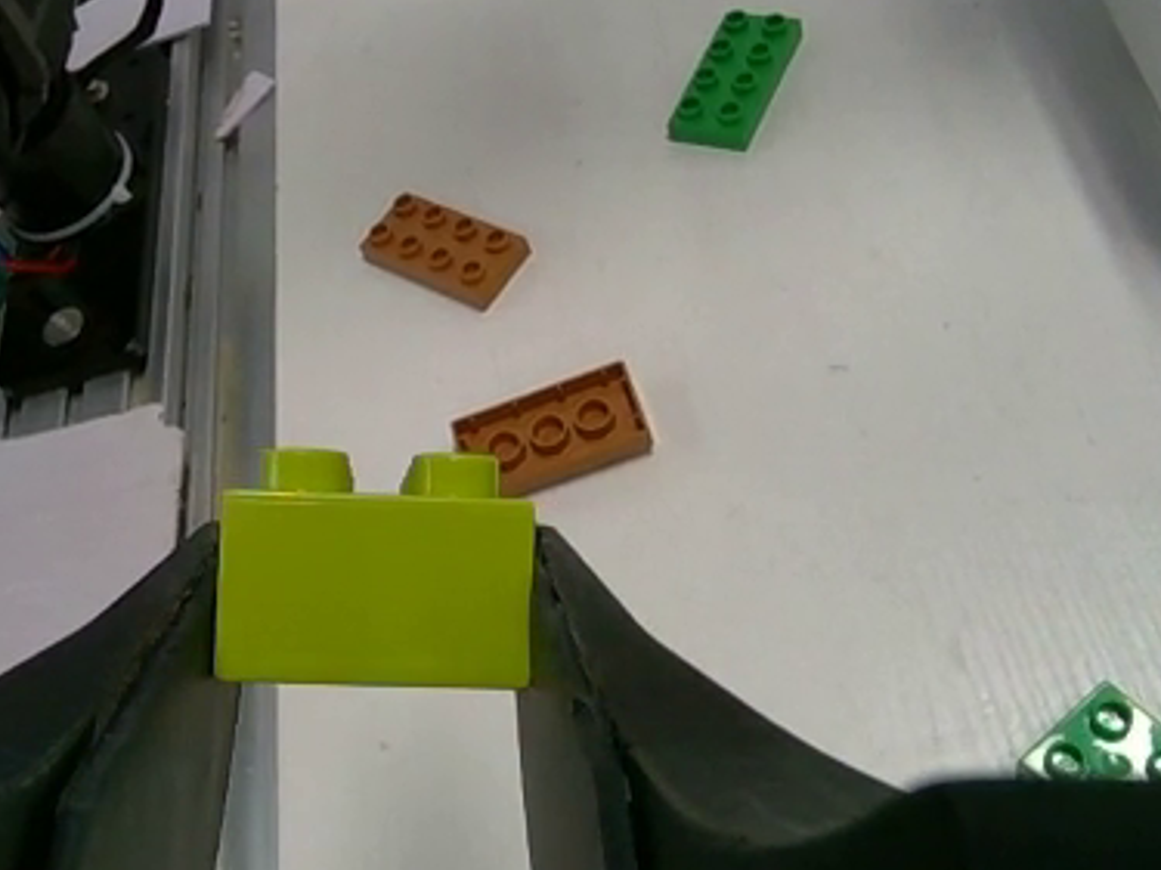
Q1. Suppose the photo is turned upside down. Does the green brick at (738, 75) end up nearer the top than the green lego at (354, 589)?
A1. no

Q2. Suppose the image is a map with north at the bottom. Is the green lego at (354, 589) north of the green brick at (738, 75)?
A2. yes

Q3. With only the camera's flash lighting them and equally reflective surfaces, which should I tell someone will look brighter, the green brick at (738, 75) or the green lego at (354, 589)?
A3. the green lego

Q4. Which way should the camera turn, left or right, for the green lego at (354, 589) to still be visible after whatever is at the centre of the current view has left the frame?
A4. left

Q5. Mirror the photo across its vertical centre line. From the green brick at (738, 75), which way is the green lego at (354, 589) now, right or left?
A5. right

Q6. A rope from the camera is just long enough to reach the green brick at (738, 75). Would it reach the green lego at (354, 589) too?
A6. yes

